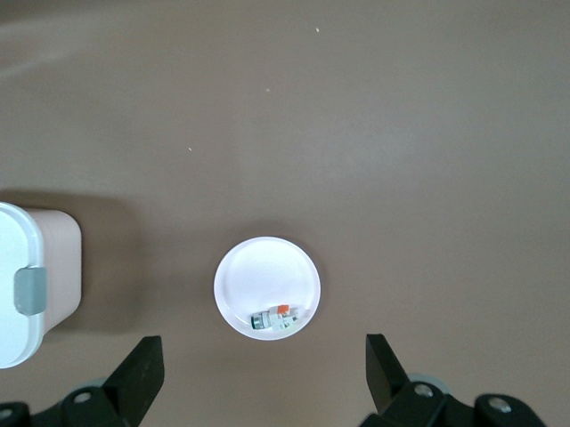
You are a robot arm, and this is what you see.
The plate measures 18.4cm across.
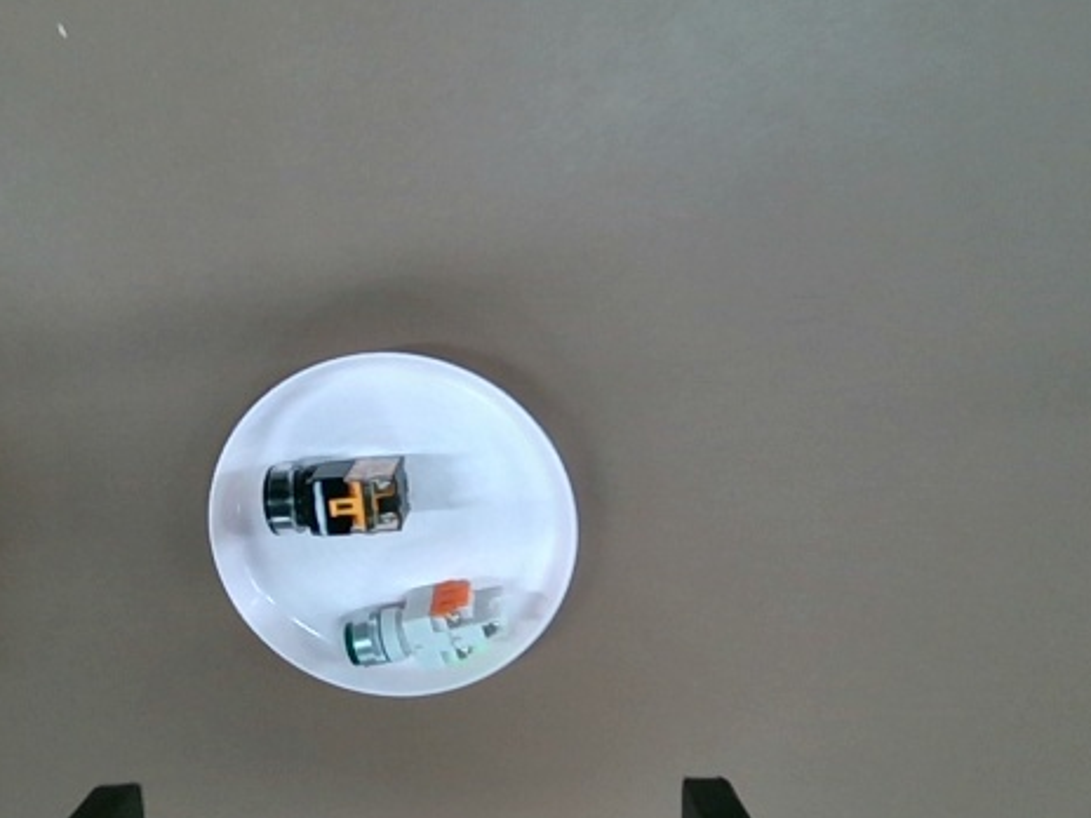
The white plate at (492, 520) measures 18.4cm across.
